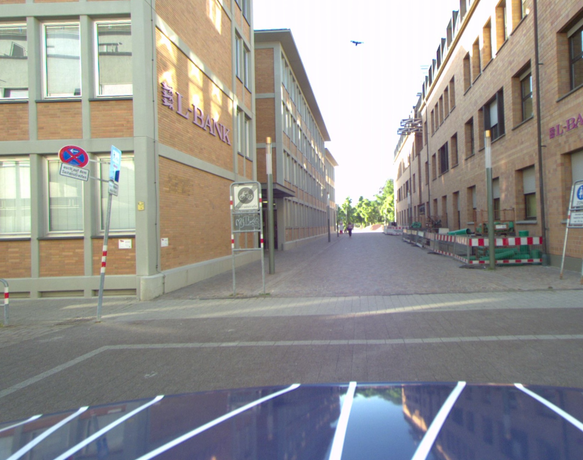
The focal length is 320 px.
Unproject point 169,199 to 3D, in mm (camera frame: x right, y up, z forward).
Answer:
(-3037, 822, 9221)

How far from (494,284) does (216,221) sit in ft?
29.6

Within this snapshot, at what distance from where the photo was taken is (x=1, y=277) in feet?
29.4

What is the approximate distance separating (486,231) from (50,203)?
41.7ft

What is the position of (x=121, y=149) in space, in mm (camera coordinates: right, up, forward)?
(-3738, 1857, 8239)

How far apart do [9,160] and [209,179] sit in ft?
14.9

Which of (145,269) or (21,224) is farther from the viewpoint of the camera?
(21,224)

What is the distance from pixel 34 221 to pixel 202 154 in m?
4.41

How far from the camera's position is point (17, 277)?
350 inches

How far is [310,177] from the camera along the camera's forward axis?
32241 mm

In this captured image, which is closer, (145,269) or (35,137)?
(145,269)

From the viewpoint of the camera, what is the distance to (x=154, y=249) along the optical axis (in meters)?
8.41

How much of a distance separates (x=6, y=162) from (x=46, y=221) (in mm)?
1659

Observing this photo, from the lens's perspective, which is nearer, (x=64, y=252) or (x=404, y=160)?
(x=64, y=252)

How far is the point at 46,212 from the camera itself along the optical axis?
8.86 m

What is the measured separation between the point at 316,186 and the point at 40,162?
91.6 feet

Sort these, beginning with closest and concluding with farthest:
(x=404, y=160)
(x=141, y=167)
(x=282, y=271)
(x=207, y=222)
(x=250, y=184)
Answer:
(x=141, y=167), (x=207, y=222), (x=282, y=271), (x=250, y=184), (x=404, y=160)

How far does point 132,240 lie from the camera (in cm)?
817

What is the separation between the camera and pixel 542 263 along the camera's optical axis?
9155 millimetres

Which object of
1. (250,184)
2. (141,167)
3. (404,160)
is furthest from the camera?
(404,160)

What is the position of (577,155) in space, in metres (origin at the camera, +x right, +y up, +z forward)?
(8.35, 2.17, 7.91)

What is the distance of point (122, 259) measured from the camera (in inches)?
329

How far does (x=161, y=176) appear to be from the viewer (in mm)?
8818
